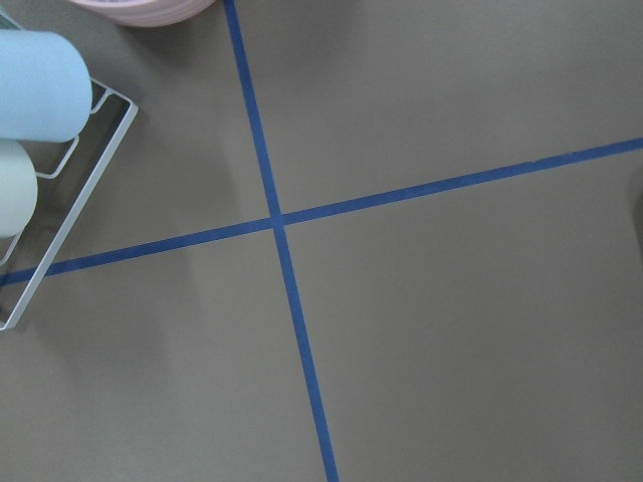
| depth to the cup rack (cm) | 40 |
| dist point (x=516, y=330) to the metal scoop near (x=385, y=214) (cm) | Not in the image. |
